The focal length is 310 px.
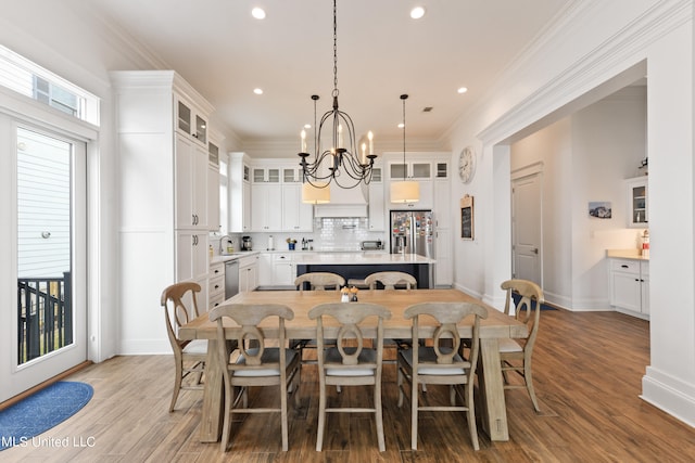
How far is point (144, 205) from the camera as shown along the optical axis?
322 cm

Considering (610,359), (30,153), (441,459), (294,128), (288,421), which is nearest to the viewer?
(441,459)

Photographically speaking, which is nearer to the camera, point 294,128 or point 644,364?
point 644,364

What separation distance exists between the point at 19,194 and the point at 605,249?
6890 mm

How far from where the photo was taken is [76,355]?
2.88 meters

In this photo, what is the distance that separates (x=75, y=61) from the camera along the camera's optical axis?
274 cm

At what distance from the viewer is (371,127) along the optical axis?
6.23 metres

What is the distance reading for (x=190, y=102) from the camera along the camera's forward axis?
3.54 m

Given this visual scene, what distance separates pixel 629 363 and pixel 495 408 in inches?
79.9

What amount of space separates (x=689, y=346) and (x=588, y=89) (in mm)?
2190

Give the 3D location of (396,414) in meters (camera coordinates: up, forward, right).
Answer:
(-1.28, 2.18, 0.35)

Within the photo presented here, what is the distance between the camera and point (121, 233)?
3217 millimetres

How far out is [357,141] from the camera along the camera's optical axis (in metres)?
6.77

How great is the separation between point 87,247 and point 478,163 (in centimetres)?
537

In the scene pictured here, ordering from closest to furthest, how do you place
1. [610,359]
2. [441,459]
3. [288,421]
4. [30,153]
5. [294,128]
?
[441,459], [288,421], [30,153], [610,359], [294,128]

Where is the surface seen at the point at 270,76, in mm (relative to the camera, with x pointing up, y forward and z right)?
(2059, 4125, -1015)

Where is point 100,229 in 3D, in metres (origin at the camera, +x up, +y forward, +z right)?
(0.02, 3.01, -2.39)

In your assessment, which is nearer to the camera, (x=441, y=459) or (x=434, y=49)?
(x=441, y=459)

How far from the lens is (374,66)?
390 cm

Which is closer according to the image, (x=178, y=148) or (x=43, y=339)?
(x=43, y=339)

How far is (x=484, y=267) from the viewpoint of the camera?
5082mm

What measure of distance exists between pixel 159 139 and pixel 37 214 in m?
1.20

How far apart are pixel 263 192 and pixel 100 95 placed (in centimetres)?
374
